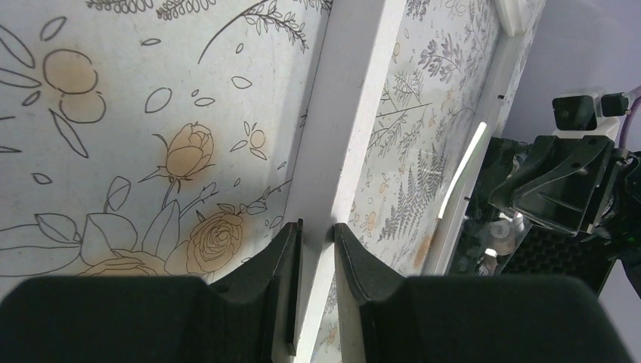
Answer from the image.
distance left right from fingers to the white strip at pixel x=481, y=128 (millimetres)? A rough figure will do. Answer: right 203 mm
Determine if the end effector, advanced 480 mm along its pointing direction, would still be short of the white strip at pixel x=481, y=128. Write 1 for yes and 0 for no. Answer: 0
